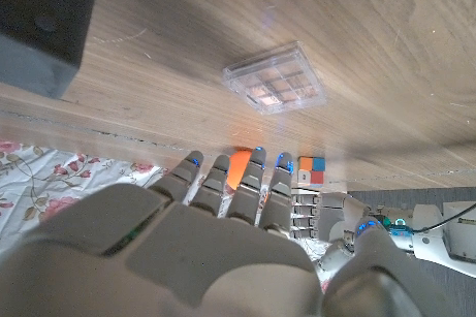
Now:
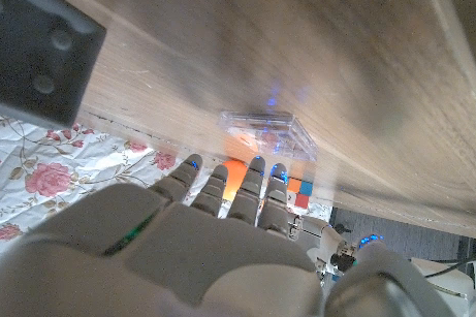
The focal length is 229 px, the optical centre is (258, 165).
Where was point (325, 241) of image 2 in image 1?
[348, 211]
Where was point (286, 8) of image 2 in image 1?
out of view
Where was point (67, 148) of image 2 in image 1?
[76, 180]
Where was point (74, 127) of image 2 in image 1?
[80, 159]
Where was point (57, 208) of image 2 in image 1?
hidden
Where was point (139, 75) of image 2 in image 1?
[138, 41]
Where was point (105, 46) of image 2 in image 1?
[99, 2]
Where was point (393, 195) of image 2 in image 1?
[410, 142]
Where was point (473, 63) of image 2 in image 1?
out of view
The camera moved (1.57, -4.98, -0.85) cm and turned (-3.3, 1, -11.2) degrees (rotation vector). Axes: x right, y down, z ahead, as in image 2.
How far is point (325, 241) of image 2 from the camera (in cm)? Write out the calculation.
Match in image 1: (348, 211)
Lens distortion: small, but non-square pixels can throw off triangulation
Estimated depth ≈ 43.0 cm
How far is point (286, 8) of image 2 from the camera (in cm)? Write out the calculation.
Match in image 1: out of view, so can't triangulate
Estimated depth ≈ 8.2 cm
